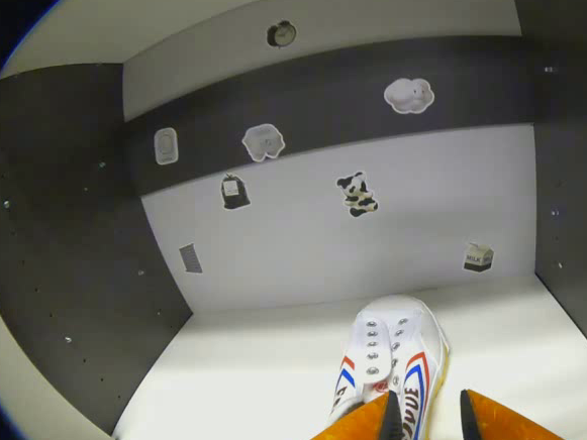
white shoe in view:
Yes
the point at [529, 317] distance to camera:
253 mm
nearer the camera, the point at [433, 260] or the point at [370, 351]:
The point at [370, 351]
